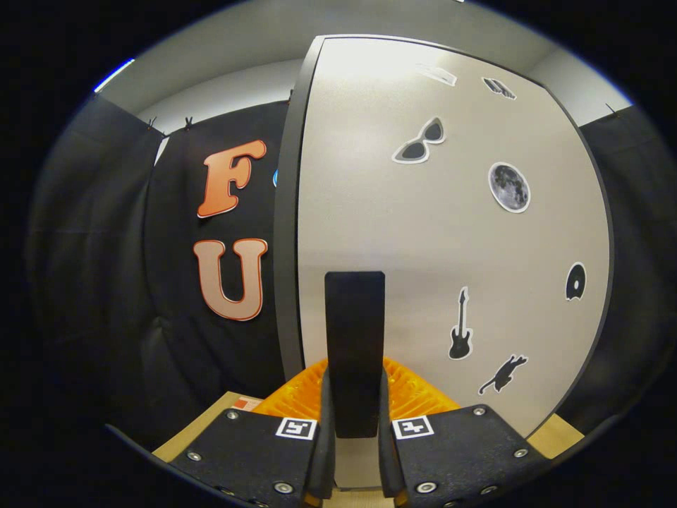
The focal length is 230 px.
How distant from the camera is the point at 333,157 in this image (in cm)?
14.8

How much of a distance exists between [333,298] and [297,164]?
105 mm

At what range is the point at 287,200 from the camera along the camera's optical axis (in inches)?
5.76

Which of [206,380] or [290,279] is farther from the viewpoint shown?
[206,380]

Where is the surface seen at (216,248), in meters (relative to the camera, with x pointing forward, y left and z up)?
(0.680, 0.399, 0.026)

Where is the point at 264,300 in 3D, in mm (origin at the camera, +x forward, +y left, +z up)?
(658, 226, -159)

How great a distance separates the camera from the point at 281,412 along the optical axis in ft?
0.235

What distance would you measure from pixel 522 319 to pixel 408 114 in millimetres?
212

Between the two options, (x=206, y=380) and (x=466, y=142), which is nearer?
(x=466, y=142)

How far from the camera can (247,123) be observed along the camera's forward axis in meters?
0.715

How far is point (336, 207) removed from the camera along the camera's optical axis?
14.8cm

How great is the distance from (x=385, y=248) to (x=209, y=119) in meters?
1.114

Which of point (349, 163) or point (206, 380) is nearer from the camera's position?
point (349, 163)

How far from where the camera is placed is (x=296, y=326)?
14.4cm

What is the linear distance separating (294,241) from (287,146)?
0.263ft

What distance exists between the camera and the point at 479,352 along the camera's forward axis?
0.462ft

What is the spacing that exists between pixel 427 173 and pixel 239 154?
2.508ft

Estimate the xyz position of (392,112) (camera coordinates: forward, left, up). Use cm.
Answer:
(14.6, -4.0, 12.8)

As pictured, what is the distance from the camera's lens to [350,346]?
4.23 inches

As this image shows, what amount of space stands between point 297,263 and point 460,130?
17.3cm

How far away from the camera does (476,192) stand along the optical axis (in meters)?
0.142
